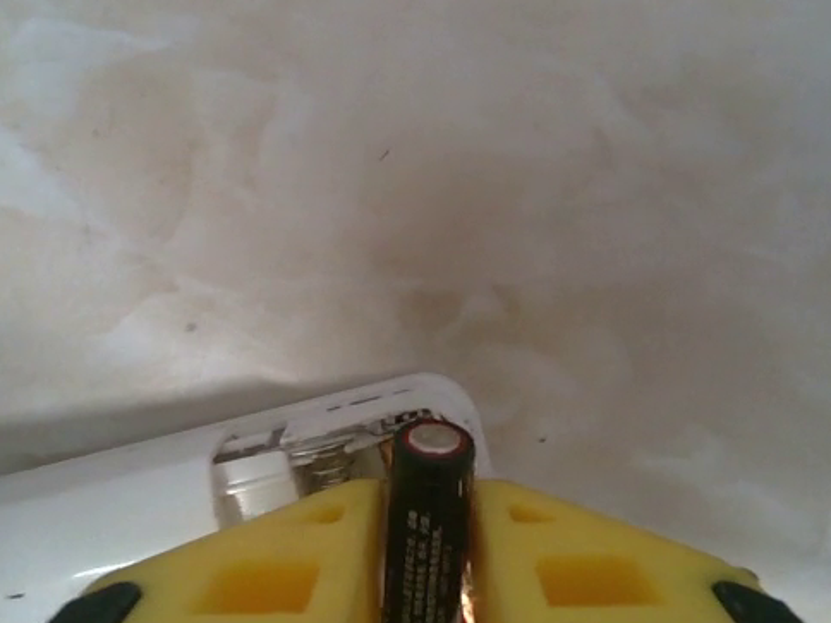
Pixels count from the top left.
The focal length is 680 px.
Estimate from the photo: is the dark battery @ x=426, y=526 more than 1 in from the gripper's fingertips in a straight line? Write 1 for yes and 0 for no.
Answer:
0
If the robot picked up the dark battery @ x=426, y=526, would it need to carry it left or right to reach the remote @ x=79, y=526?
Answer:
left
